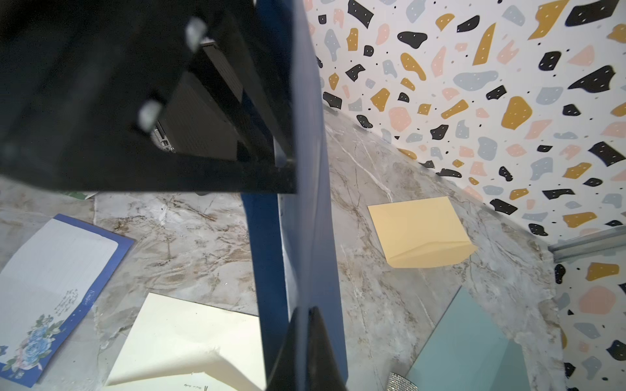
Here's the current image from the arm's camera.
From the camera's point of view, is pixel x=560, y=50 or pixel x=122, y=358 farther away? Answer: Pixel x=560, y=50 sits farther back.
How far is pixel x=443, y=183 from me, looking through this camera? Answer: I'd estimate 54.9 cm.
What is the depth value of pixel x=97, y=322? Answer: Estimated at 28.5 cm.
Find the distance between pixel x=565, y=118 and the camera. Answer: 37.9 cm from the camera.
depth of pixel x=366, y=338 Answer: About 34.7 cm from the camera.
